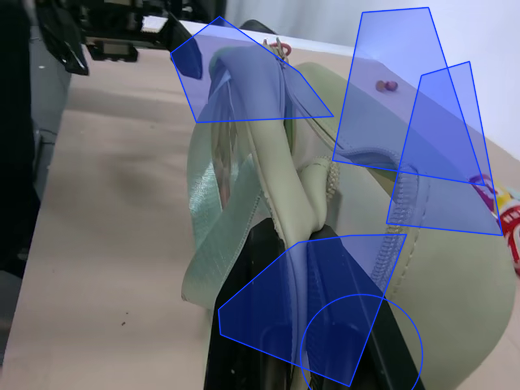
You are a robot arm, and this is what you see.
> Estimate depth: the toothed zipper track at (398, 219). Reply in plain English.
80 millimetres.
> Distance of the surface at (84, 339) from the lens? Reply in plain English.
Somewhere near 209 millimetres.
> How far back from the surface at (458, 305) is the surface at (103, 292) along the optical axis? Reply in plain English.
Close to 150 millimetres.
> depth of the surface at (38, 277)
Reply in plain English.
234 millimetres.
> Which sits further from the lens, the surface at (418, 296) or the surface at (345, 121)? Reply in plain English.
It's the surface at (345, 121).
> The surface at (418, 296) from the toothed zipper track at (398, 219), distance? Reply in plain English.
Somewhere around 21 millimetres.
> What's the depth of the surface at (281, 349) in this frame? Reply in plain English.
Roughly 61 millimetres from the viewpoint.
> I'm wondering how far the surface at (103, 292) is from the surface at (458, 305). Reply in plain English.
It's about 228 millimetres.
